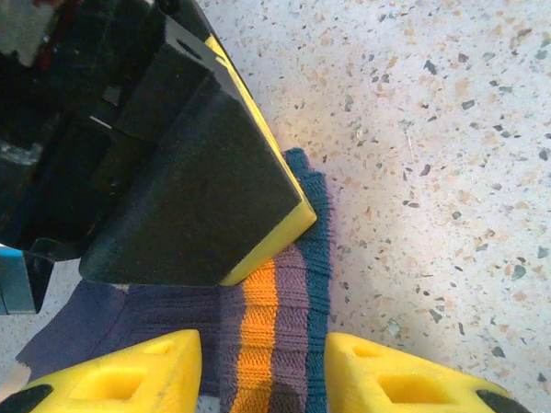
Input: Camera-to-striped cuff near (270,349) range?
Output: 10.6 centimeters, roughly.
